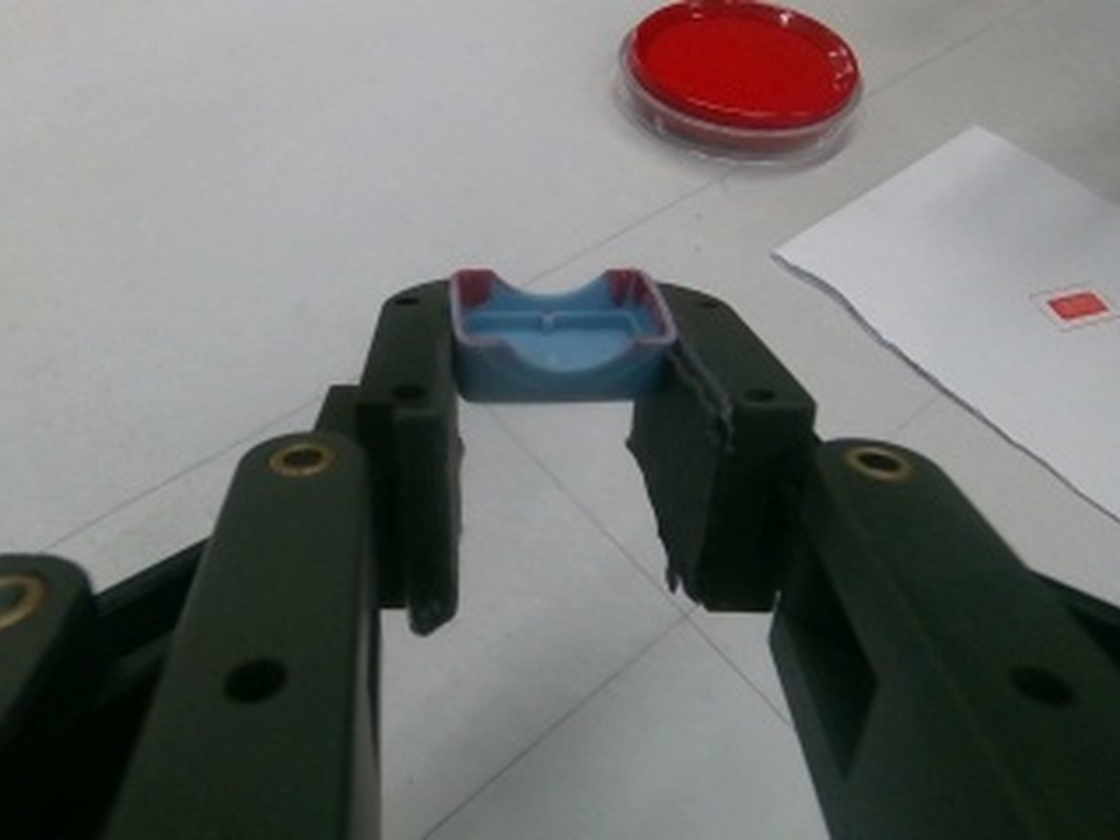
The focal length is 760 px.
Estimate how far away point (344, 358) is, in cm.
19.1
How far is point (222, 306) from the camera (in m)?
0.20
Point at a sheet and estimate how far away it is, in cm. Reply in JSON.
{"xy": [1016, 330], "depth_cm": 20.1}
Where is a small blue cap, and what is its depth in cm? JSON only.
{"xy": [561, 334], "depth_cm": 8.3}
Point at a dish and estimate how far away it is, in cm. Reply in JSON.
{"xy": [747, 71], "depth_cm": 25.1}
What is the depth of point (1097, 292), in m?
0.21
